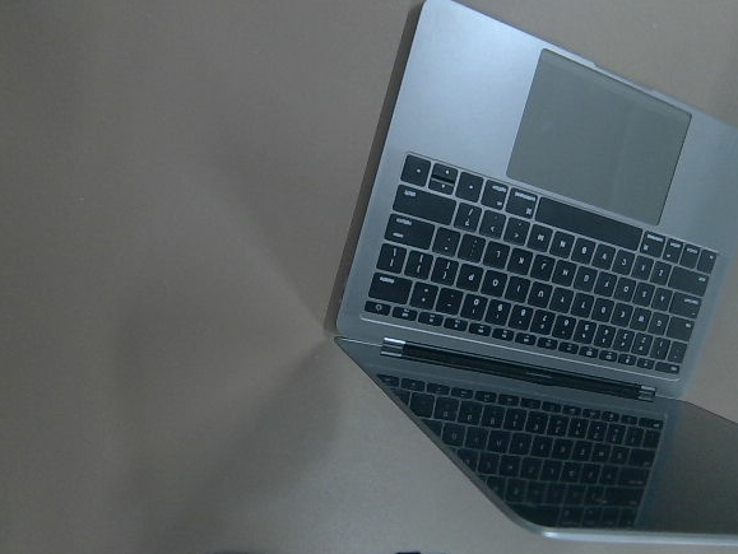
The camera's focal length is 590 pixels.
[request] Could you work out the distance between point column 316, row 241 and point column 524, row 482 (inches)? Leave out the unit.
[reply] 7.8
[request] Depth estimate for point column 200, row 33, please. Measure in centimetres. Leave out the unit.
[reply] 31.5
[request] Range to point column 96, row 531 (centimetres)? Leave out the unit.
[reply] 35.5
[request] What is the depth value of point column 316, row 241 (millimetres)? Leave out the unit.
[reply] 359
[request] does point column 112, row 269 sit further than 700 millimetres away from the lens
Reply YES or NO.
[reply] NO
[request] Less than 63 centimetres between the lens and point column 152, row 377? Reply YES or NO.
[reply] YES
